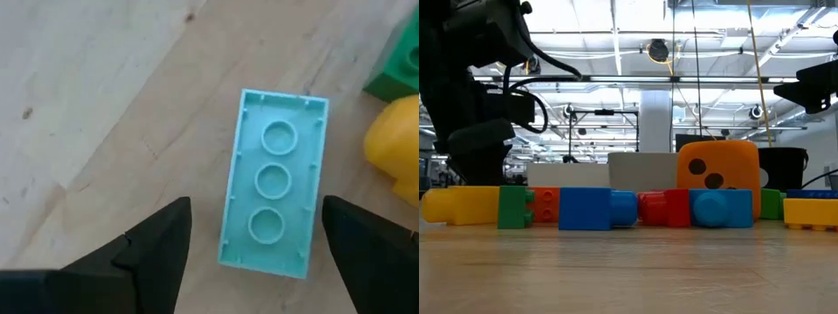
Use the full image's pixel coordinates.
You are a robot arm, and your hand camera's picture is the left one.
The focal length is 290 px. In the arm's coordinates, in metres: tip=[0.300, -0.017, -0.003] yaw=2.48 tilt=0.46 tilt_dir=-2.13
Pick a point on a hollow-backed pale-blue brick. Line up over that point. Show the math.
Hollow-backed pale-blue brick: at (273, 184)
Spot straight below the gripper: (254, 206)
Error right in the picture ~ 0.007 m
Error up in the picture ~ 0.008 m
Picture right, in the arm's axes = (cos(yaw), sin(yaw)) = (cos(2.48), sin(2.48)) = (-0.789, 0.614)
Picture up, in the arm's axes = (-sin(yaw), cos(yaw)) = (-0.614, -0.789)
Move = error right * picture right + error up * picture up = 0.007 * (-0.789, 0.614) + 0.008 * (-0.614, -0.789) = (-0.010, -0.002) m
Target = tip + move = (0.300, -0.017) + (-0.010, -0.002) = (0.290, -0.019) m
Length of the move = sqrt((-0.010)**2 + (-0.002)**2) = 0.010 m
Lined up before the move (within 0.02 m)? 0.010 < 0.02, so yes
